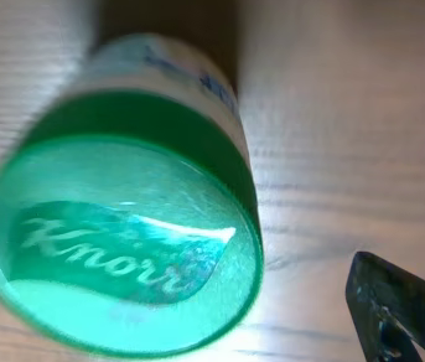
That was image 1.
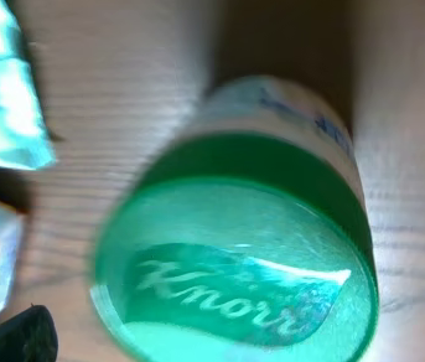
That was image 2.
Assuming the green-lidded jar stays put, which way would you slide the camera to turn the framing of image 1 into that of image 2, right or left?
Left.

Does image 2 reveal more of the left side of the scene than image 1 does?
Yes.

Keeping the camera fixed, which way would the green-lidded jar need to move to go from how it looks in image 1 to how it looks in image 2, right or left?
Right.

